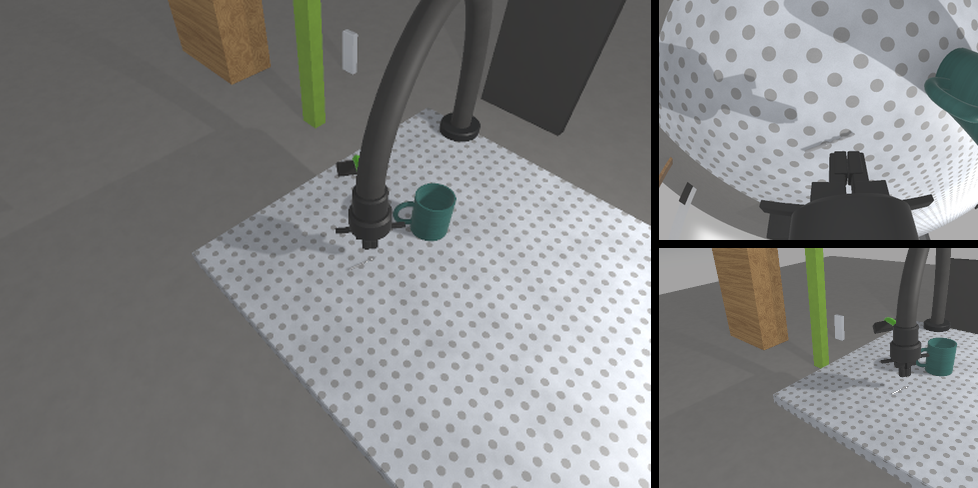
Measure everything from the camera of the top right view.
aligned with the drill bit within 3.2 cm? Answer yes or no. yes
